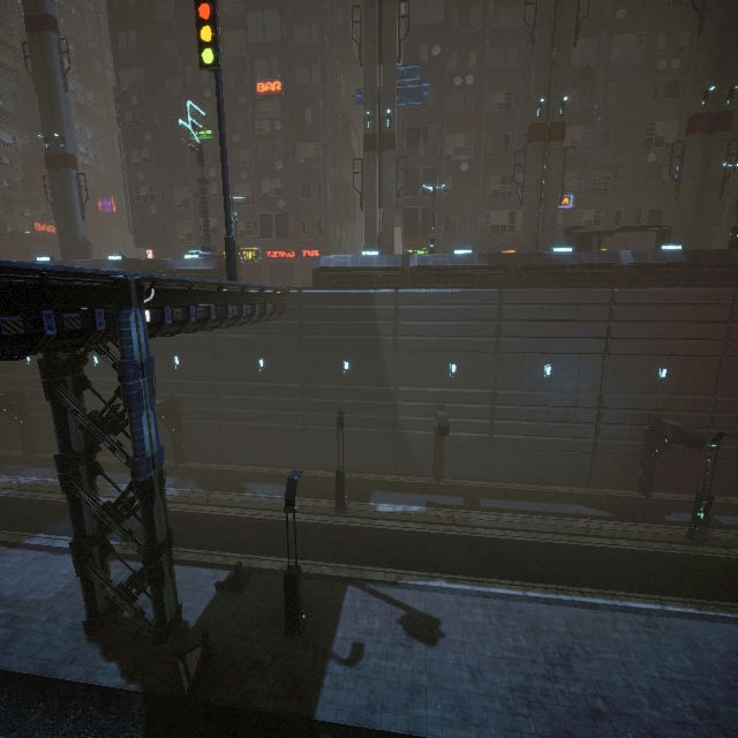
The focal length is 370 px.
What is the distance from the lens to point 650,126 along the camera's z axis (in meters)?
28.2

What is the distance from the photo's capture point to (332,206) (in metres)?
35.0

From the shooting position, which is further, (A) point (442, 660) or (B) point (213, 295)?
(B) point (213, 295)

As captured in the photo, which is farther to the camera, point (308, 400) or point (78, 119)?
point (78, 119)

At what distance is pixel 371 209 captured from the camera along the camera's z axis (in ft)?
83.7

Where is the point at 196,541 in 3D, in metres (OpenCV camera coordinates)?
(-8.28, 8.28, 17.72)

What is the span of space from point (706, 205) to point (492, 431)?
19151mm

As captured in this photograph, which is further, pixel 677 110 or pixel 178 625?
pixel 677 110

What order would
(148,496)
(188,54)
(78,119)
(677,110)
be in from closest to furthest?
1. (148,496)
2. (677,110)
3. (188,54)
4. (78,119)

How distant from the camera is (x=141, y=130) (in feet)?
105

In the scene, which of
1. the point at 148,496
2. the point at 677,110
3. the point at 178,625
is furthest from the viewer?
the point at 677,110

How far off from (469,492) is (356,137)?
1404 inches

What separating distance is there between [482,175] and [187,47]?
2648 centimetres

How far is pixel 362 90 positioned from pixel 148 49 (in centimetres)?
2080

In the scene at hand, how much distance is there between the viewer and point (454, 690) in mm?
10977

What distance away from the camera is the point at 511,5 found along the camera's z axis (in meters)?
28.5

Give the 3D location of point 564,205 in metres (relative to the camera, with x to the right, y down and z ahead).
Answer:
(15.77, -13.17, 29.78)

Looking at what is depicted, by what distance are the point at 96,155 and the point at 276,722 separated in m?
84.3

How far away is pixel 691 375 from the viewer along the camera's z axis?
20.8m

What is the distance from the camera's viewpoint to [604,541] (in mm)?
17672

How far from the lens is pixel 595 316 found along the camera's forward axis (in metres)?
20.8

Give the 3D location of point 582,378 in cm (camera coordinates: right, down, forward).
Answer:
(1255, 58, 2166)

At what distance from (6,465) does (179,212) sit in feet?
79.8
